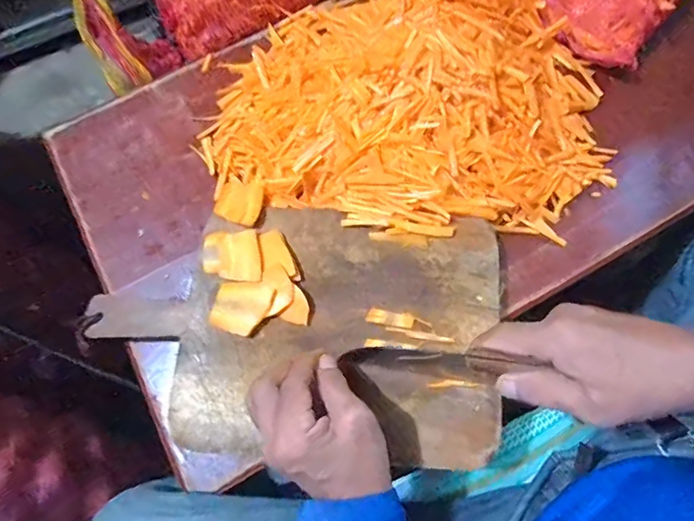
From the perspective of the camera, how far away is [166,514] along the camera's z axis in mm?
398

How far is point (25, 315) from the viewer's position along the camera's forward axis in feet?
1.866

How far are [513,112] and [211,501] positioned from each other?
1.478 feet

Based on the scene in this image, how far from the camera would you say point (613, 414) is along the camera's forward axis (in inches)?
11.25

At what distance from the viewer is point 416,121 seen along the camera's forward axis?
0.458m

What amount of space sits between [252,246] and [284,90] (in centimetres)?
18.5

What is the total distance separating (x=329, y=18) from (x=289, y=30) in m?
0.050

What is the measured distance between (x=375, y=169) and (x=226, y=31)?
27.3cm

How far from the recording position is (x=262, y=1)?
1.853 feet

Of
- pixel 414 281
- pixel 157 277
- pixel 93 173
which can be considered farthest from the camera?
pixel 93 173

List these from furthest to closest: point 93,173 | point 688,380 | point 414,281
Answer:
point 93,173 > point 414,281 > point 688,380

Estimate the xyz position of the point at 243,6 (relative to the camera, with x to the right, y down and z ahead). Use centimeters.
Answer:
(-12.0, -29.5, 56.3)

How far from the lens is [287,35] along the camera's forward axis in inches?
22.47

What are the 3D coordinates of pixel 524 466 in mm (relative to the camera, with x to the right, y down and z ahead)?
(172, 200, 450)

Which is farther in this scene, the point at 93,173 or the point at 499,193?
the point at 93,173

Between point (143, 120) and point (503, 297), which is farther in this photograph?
point (143, 120)

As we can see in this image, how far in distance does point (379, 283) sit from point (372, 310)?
0.093ft

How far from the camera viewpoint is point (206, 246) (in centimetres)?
47.8

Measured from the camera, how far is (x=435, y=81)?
1.464 ft

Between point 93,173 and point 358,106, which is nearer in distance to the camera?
point 358,106

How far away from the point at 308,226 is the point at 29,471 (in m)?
0.336

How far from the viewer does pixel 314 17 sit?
0.570 meters

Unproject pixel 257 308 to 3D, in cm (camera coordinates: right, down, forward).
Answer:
(-8.2, 4.5, 44.9)
